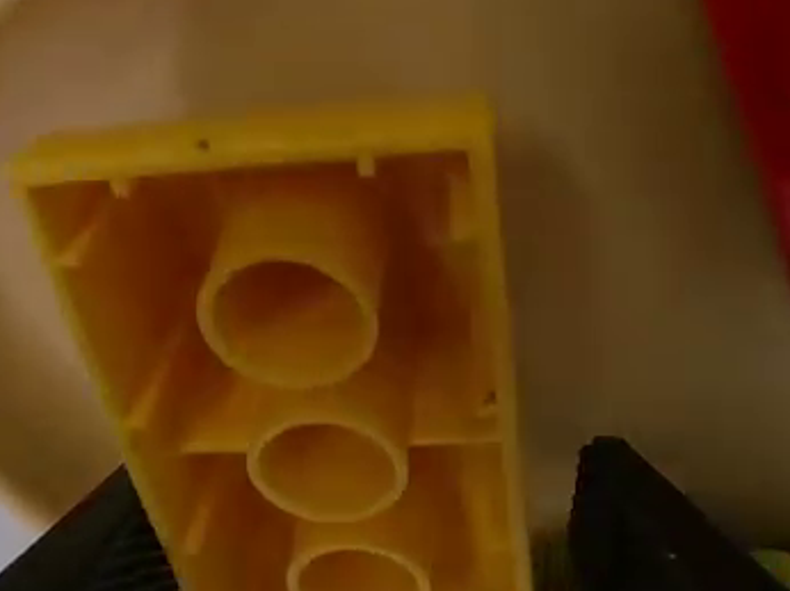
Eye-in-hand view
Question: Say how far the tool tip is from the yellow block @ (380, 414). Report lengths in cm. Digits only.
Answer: 3.1

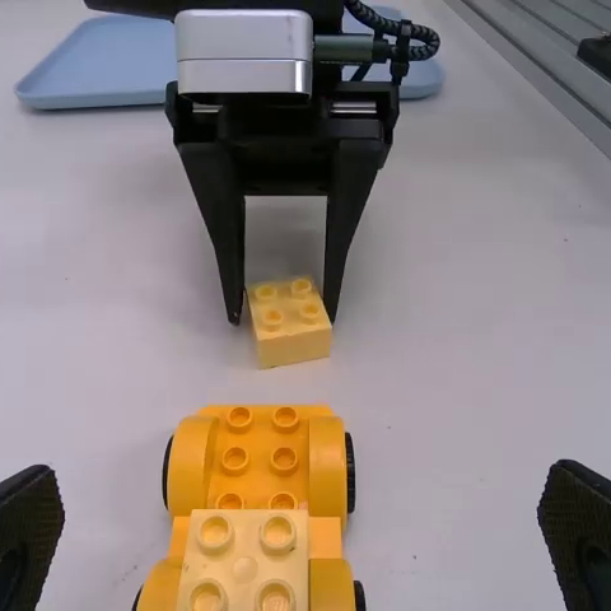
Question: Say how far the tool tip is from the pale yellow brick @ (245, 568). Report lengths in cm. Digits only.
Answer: 4.4

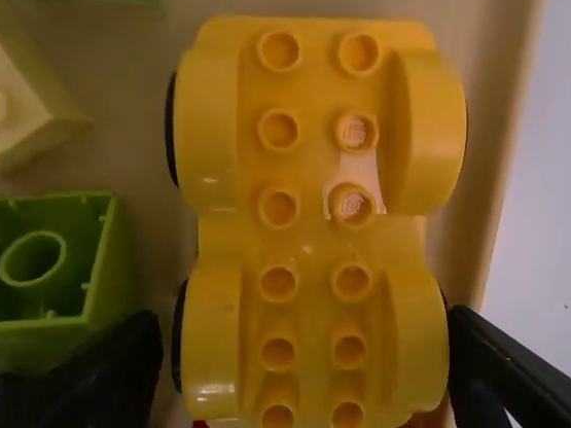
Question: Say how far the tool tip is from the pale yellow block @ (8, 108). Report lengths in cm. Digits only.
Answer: 7.9

